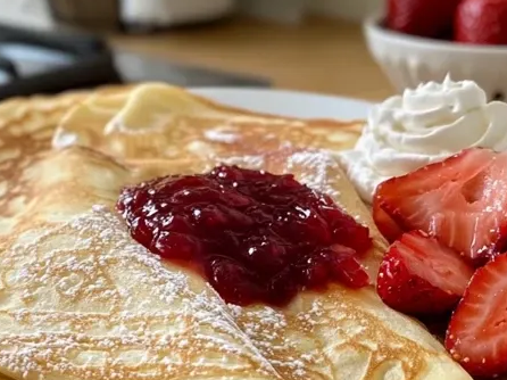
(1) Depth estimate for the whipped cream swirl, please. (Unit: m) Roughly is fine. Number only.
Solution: 0.46
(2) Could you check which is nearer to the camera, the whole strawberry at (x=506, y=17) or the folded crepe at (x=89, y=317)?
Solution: folded crepe
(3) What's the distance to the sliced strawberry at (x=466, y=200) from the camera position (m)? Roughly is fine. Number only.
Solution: 0.42
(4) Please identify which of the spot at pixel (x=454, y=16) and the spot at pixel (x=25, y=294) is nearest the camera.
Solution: spot at pixel (x=25, y=294)
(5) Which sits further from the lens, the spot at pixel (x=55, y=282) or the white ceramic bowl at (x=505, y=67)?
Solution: white ceramic bowl at (x=505, y=67)
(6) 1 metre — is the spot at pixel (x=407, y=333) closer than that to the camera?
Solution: Yes
